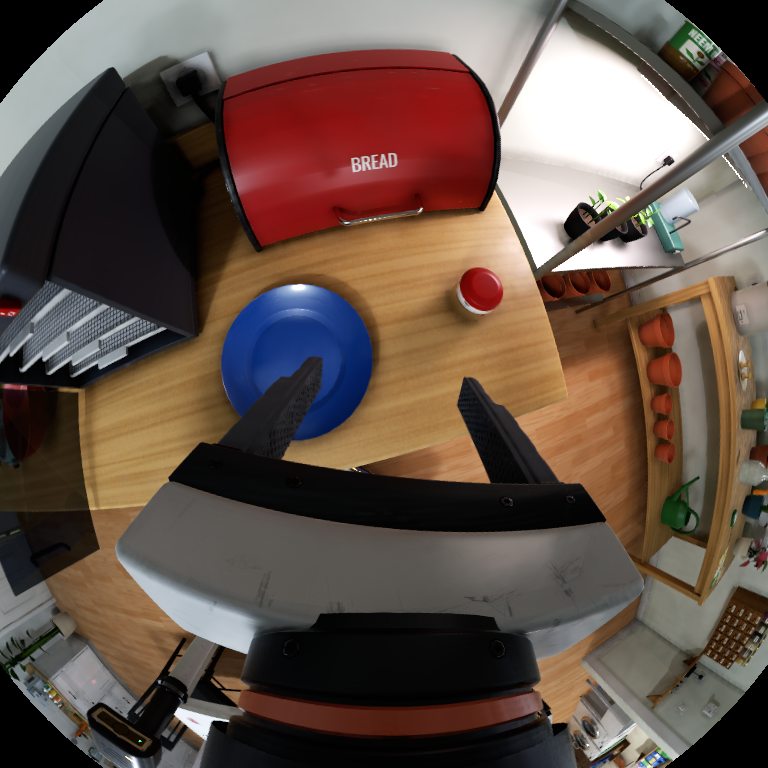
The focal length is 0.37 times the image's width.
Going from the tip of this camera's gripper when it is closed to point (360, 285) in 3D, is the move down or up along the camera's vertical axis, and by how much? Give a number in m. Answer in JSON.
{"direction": "up", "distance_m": 0.137}

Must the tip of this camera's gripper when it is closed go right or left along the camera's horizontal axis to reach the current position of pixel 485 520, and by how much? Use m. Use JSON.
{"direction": "right", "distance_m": 0.020}

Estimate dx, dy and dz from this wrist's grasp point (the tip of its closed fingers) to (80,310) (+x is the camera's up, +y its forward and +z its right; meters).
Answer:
(0.087, -0.013, -0.370)

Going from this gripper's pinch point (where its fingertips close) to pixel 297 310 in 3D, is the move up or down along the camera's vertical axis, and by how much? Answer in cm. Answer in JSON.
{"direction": "up", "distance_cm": 9.9}

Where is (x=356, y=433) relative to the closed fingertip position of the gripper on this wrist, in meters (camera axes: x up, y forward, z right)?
(-0.067, 0.167, -0.042)

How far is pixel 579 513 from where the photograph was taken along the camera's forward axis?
0.216ft

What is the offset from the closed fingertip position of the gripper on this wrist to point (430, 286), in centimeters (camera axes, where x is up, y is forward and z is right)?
(13.9, 18.6, 6.1)

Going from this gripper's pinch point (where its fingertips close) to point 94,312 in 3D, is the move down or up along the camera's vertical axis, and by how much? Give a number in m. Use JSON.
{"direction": "up", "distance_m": 0.078}

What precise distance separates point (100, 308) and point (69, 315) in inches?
3.34

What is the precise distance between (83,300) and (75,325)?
33 mm

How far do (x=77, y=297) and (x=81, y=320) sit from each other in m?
0.048

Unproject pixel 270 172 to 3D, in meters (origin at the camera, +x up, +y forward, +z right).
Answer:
(0.261, 0.267, -0.140)

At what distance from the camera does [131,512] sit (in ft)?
3.758

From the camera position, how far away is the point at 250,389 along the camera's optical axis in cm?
35.8

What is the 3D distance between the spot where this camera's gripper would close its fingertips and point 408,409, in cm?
18.0

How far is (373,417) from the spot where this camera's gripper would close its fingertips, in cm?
17.7

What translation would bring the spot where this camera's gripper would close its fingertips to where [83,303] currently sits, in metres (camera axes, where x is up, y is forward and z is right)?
(0.095, -0.012, -0.365)

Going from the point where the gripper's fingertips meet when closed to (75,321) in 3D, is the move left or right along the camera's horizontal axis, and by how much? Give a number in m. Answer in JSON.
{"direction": "left", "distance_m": 0.378}

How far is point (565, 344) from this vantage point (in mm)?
1388

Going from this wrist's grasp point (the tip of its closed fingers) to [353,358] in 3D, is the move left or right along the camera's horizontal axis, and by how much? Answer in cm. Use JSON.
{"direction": "left", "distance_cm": 4.5}
